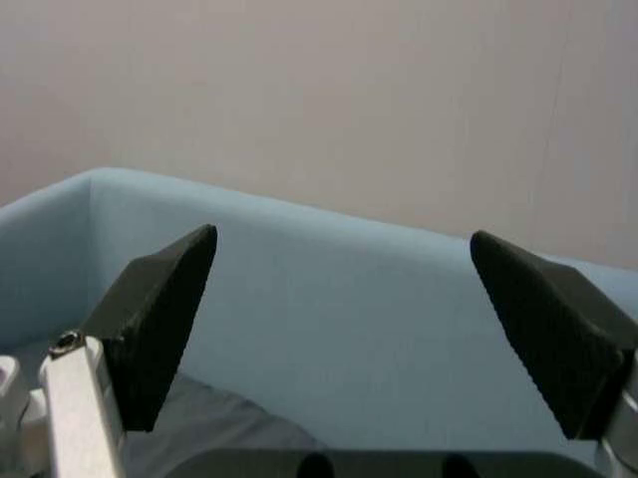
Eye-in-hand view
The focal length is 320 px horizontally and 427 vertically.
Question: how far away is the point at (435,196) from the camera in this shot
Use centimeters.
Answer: About 71 cm from the camera.

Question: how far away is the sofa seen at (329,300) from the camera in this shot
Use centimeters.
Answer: About 69 cm from the camera.

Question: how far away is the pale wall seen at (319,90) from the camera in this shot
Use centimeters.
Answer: About 77 cm from the camera.

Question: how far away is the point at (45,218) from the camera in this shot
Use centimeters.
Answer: About 86 cm from the camera.

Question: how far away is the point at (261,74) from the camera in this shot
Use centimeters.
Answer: About 82 cm from the camera.

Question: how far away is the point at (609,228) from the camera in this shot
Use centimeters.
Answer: About 62 cm from the camera.

